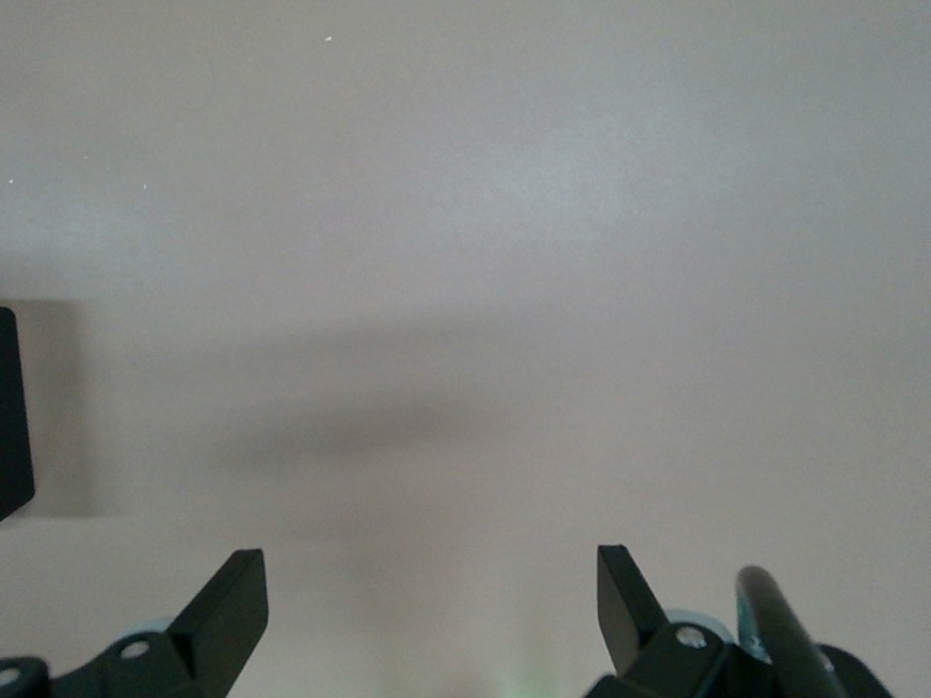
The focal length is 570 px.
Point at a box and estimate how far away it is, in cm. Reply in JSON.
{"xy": [10, 413], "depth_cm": 59.4}
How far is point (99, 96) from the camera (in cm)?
55.9
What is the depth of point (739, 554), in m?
0.64
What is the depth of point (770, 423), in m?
0.61
